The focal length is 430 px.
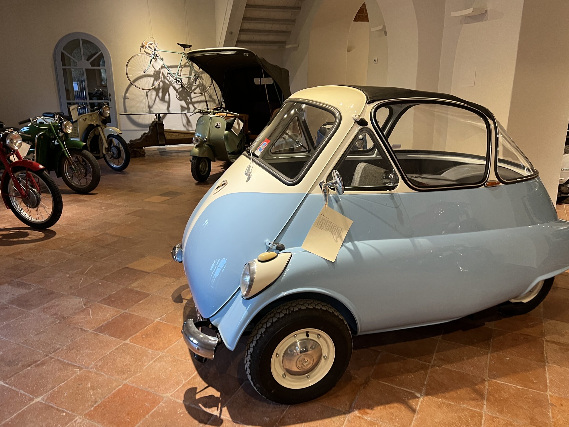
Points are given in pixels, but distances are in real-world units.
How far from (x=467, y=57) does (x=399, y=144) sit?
3.04m

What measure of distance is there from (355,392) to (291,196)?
1.13 metres

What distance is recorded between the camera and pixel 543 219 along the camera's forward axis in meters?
2.75

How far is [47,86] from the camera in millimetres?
10114

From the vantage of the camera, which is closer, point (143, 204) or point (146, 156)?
point (143, 204)

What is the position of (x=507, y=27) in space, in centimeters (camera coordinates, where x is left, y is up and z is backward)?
(-239, 200, -462)

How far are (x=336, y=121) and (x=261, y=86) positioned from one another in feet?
22.0

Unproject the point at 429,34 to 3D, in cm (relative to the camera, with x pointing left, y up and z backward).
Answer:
(-186, 230, -554)

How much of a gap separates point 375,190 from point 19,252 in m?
3.72

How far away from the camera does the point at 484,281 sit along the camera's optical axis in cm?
254

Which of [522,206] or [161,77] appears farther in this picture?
[161,77]

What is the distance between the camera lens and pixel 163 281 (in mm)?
3634

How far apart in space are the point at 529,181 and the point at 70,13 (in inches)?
419

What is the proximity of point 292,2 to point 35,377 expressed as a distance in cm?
946

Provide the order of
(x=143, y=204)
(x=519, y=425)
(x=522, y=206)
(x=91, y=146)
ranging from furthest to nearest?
(x=91, y=146), (x=143, y=204), (x=522, y=206), (x=519, y=425)

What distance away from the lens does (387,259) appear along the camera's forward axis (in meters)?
2.30

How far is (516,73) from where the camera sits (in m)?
4.60

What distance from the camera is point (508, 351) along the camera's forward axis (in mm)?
2701

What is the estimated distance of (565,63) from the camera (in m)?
4.75

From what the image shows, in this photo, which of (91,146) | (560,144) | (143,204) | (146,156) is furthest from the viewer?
(146,156)

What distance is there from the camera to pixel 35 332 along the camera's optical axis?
291 cm

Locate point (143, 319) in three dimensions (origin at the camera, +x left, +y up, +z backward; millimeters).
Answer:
(1000, -749, -3048)

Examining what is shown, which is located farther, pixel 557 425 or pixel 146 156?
pixel 146 156
